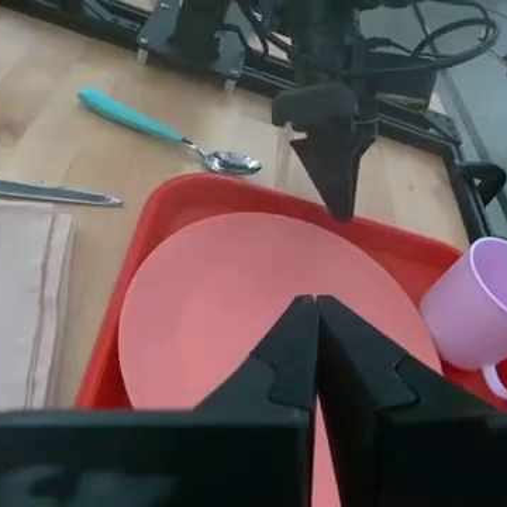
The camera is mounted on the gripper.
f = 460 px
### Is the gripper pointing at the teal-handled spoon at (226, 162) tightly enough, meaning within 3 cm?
no

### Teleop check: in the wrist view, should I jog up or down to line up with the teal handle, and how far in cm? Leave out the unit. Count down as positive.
-3.7

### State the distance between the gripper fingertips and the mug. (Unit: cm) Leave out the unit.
27.4

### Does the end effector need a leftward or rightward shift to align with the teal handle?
left

